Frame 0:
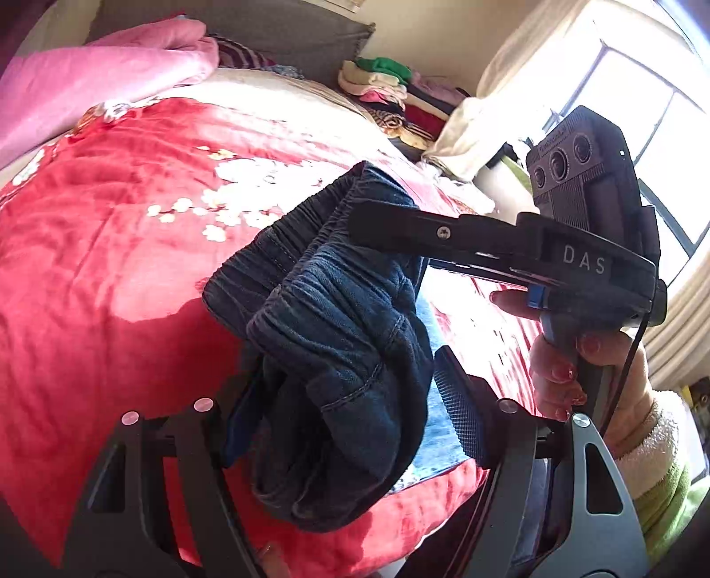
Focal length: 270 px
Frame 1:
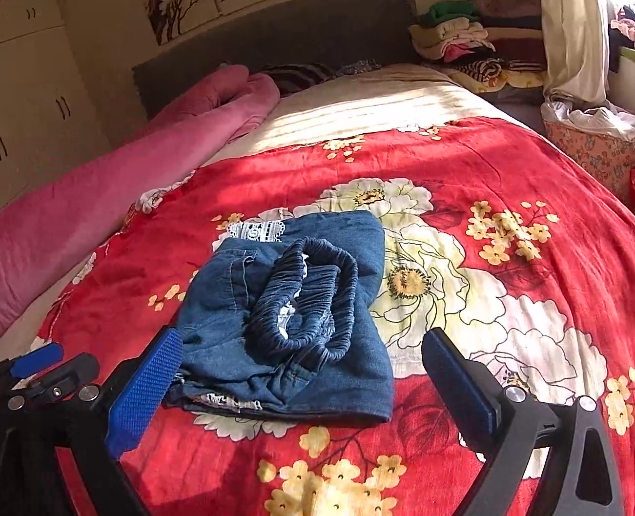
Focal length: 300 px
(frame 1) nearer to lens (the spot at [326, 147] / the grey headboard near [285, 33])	spot at [326, 147]
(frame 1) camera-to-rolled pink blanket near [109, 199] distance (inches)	22.6
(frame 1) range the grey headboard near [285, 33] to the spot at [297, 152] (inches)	61.1
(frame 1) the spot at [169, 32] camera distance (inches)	63.6
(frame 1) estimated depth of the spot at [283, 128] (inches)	32.3
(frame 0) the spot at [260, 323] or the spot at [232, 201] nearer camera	spot at [260, 323]
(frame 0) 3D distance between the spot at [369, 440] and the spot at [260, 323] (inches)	2.1
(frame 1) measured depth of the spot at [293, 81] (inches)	55.2
